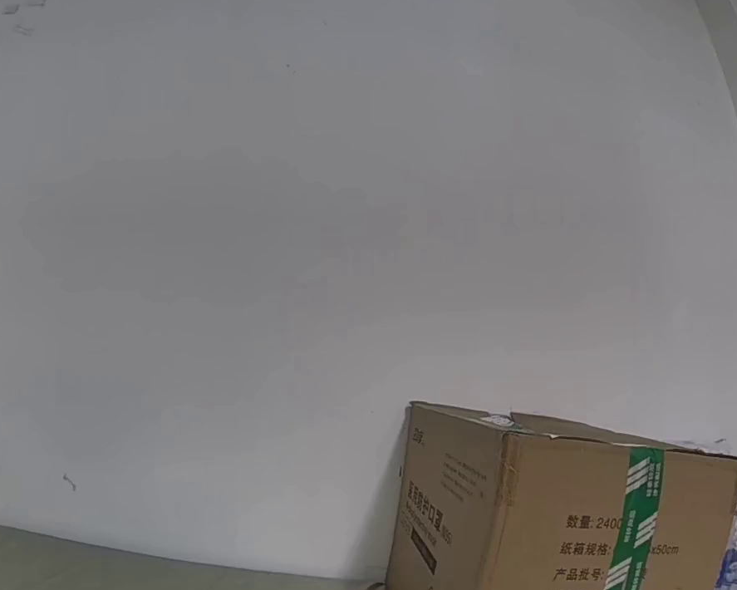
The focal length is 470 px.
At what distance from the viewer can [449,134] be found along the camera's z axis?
1.371 meters

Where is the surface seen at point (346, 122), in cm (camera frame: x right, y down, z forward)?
(-4.3, -49.8, 133.5)

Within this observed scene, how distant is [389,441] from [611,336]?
753 millimetres

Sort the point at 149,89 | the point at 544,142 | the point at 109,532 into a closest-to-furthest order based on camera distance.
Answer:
1. the point at 109,532
2. the point at 149,89
3. the point at 544,142

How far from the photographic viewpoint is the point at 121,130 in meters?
1.250

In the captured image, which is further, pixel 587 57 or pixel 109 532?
pixel 587 57

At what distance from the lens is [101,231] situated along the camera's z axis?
1.187 metres

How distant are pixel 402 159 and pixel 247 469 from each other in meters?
0.953

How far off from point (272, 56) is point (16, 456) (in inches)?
56.57

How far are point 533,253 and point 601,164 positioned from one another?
43.2cm

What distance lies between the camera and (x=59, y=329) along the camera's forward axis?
3.675 feet

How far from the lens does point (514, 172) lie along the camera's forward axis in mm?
1380

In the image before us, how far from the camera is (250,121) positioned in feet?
4.271

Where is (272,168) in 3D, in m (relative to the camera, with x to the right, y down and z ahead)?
(-0.250, -0.358, 1.284)

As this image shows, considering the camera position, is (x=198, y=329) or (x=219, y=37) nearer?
(x=198, y=329)

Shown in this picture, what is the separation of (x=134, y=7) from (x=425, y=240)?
4.073 feet

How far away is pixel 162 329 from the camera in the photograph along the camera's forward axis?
116.4 centimetres

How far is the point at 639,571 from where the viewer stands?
61.9 cm

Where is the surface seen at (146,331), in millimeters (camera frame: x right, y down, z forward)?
(-584, 81, 1157)

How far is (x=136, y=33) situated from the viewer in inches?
51.91

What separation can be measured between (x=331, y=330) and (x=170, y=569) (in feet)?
2.469

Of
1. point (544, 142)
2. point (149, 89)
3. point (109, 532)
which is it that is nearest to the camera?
point (109, 532)

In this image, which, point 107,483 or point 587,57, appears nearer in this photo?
point 107,483
